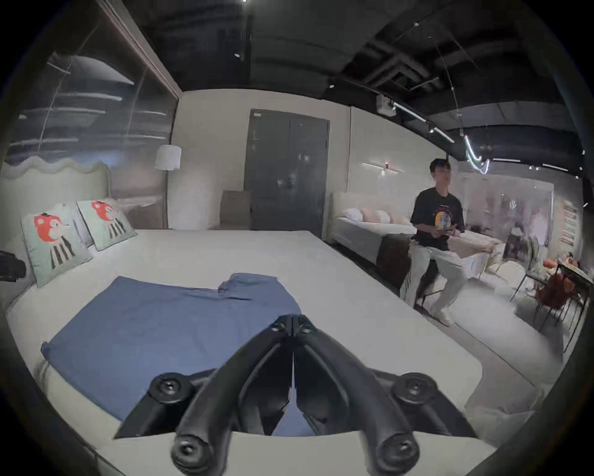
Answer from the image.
[request] how far is the point seen at 437,237 from the spot at 350,151 in real life
(in m)
[reply] Between the spot at 350,151 and the point seen at 437,237, the distance is 2.50 m.
[request] How far would I have to move to get from the spot at 345,253 to the spot at 191,147 in a straight line in m?
[reply] The spot at 345,253 and the spot at 191,147 are 3.08 m apart.
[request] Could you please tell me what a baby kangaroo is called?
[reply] A joey
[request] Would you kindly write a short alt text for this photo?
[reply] A fisheye view of a black gripper over a bed with a blue cloth on it, in a room with more furniture.
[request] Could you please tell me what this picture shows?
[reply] It shows a wide-angle view past a black gripper of a white bed with a blue cloth and two patterned pillows, while a person in a black T-shirt and pale trousers stands in the room beyond.
[request] From the camera, how far is the point seen at 437,237 in m?
[reply] Along the camera's viewing axis, the point seen at 437,237 is 1.14 m out.
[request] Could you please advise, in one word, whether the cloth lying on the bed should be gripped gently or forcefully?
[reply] Gently
